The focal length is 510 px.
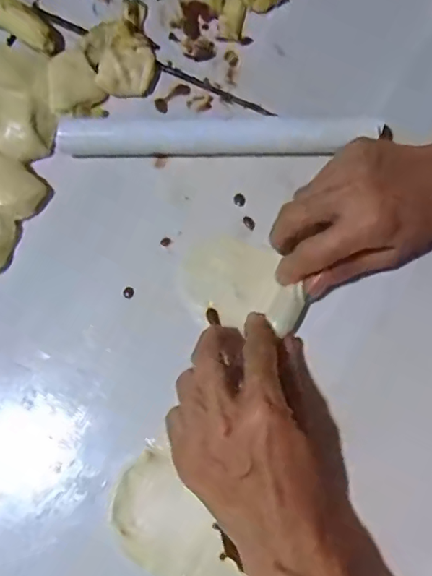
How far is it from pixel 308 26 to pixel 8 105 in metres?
0.241

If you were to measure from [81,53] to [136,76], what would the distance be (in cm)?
4.7

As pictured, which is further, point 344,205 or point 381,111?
point 381,111

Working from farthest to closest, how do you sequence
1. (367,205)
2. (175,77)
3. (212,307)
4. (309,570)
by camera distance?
(175,77) > (212,307) > (367,205) > (309,570)

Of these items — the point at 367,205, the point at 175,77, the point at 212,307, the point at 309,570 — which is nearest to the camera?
the point at 309,570

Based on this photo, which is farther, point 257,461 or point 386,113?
point 386,113

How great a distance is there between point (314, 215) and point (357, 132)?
94 millimetres

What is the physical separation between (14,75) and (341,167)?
0.828 feet

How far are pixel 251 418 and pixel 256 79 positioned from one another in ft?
0.882

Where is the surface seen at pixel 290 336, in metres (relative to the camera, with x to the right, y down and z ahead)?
(0.051, 0.033, 0.342)

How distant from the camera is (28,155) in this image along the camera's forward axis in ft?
1.271

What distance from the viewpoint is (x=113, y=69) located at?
0.394 metres

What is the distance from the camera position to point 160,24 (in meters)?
0.414

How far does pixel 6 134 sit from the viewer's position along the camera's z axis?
384 mm

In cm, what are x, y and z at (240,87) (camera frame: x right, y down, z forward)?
(2.0, -15.7, 40.4)

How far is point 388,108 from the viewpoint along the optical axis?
0.382 m

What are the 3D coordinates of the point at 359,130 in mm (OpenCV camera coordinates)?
(104, -114, 371)

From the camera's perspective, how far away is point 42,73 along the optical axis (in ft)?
1.281

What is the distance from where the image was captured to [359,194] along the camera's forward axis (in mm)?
315

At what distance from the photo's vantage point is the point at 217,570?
31.9 cm

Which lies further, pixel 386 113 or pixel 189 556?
pixel 386 113

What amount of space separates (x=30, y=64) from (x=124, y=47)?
0.072 metres

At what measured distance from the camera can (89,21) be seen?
421 millimetres
